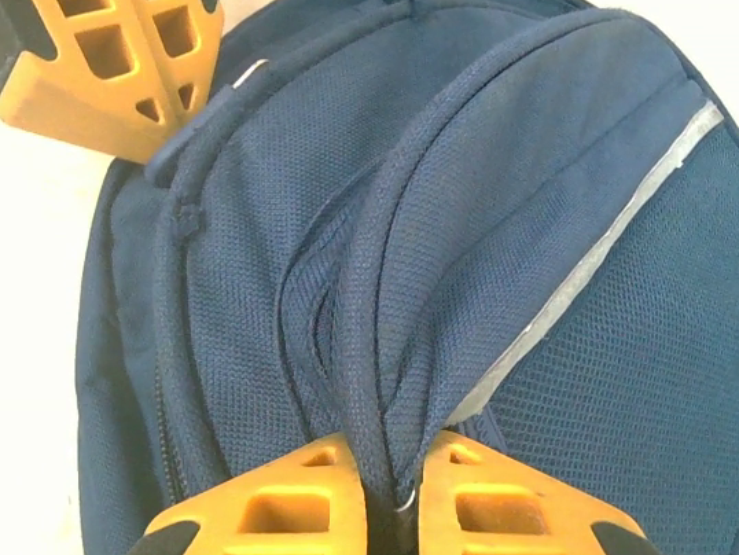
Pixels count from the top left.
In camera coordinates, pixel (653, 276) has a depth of 6.4 in.
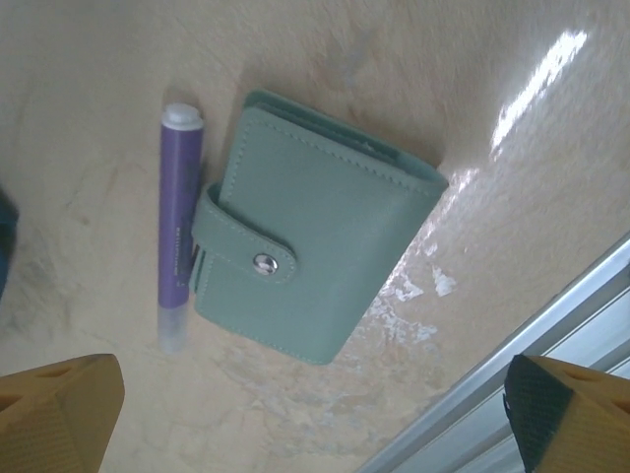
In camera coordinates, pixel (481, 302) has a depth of 6.7 in.
